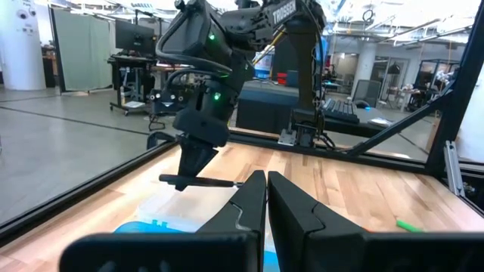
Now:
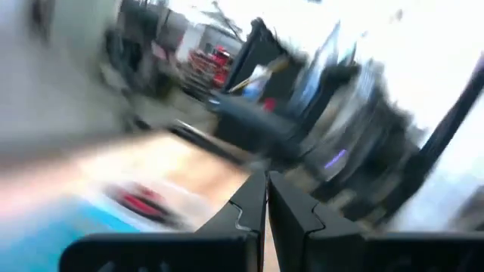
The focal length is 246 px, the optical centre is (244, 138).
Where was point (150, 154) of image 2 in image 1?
hidden
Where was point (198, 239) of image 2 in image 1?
on the gripper
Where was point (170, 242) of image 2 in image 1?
on the gripper
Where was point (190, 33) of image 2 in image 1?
hidden
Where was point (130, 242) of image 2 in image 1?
on the gripper
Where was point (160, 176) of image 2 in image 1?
hidden
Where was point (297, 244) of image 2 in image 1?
on the gripper
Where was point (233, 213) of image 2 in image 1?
on the gripper
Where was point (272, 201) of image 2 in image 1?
on the gripper
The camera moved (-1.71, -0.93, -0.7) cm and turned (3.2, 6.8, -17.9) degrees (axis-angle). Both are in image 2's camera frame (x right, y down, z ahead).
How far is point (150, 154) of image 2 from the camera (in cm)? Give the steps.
Same point in image 1: hidden, so can't triangulate
Depth ≈ 51.0 cm
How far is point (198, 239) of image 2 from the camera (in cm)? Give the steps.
Same point in image 1: it moves with the camera, so can't triangulate
Depth ≈ 3.5 cm
